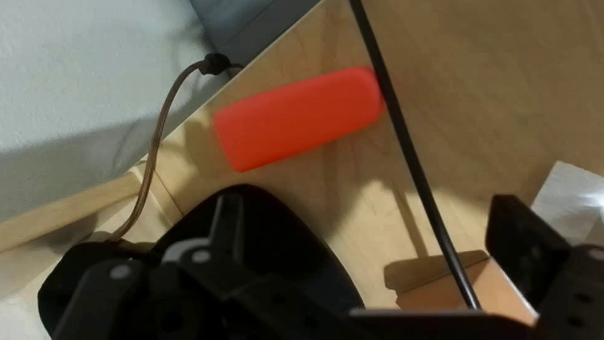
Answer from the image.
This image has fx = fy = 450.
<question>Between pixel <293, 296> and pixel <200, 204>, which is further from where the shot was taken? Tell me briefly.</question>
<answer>Pixel <200, 204>, I'd say.</answer>
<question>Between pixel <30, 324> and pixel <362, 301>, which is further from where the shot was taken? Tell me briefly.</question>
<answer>Pixel <30, 324>, I'd say.</answer>
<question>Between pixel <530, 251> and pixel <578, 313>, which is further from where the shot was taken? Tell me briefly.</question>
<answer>Pixel <530, 251>, I'd say.</answer>
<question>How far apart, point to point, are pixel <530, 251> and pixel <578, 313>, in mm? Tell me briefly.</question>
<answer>About 48 mm, straight-line.</answer>
